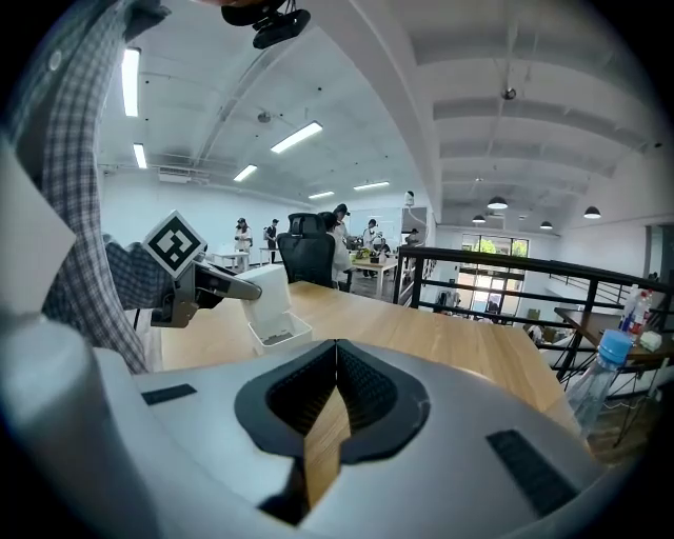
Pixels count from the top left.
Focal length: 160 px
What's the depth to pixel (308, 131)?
81.6 in
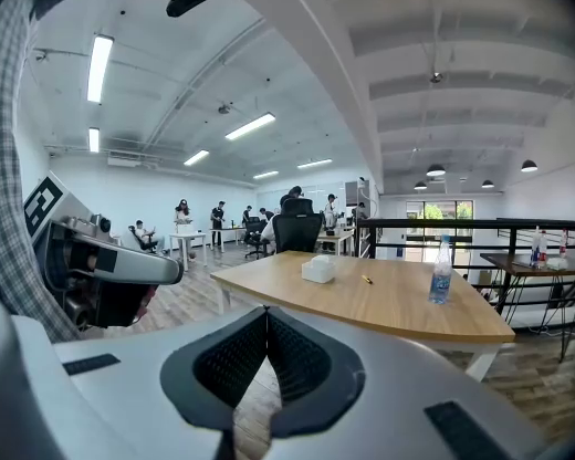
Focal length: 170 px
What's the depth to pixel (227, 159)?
245.2 in
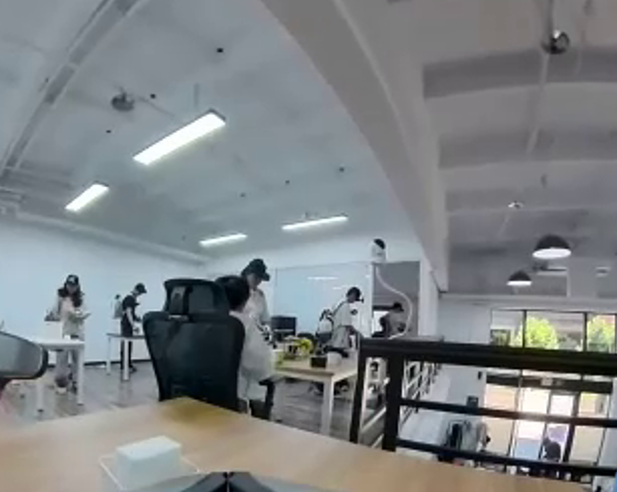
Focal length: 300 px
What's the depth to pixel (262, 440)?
25.0 in
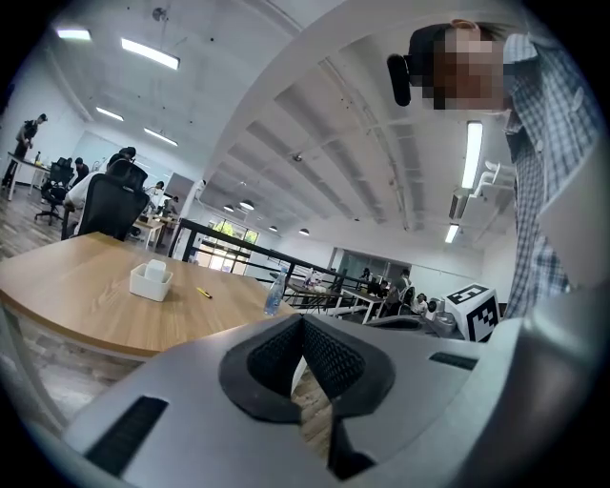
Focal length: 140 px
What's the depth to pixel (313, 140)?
110.1 in
